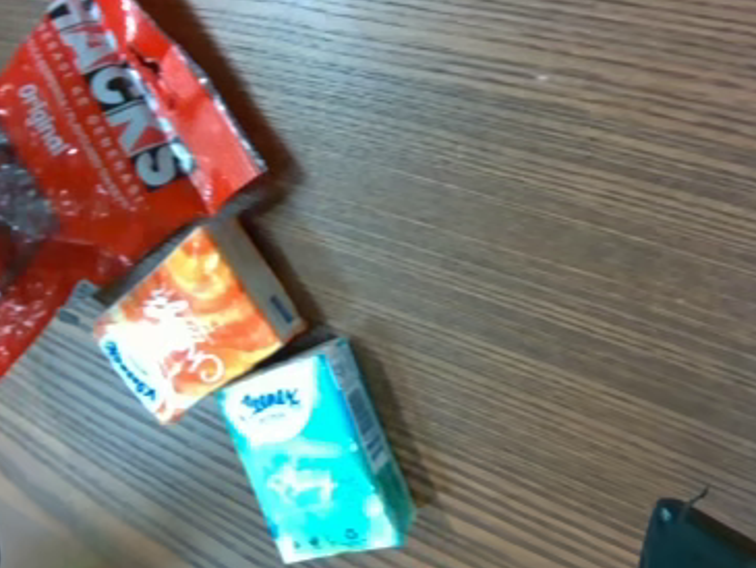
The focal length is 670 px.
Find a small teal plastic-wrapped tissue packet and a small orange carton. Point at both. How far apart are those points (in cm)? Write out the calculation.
Small teal plastic-wrapped tissue packet: at (299, 411), depth ≈ 23.7 cm
Small orange carton: at (208, 316), depth ≈ 24.2 cm
Offset across the image ≈ 4.7 cm
Depth offset = 24.2 - 23.7 = 0.5 cm
Distance = √(offset across the image² + depth offset²) = √(4.7² + 0.5²) = 4.7 cm
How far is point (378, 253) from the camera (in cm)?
24.0
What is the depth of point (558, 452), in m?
0.227
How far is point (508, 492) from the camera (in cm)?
23.8
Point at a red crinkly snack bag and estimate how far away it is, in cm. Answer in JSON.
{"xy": [98, 156], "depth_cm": 24.7}
